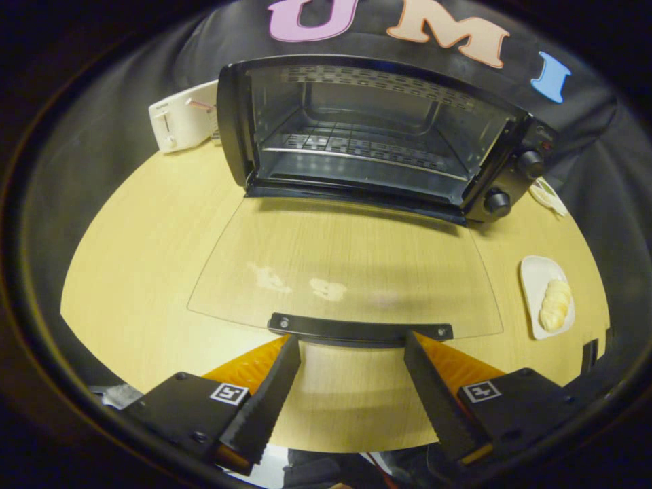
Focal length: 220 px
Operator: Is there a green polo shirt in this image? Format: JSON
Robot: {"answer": false}
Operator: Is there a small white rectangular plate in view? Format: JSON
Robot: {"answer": true}
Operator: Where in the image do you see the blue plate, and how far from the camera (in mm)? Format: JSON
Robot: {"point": null, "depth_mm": null}
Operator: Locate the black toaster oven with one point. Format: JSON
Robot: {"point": [385, 139]}
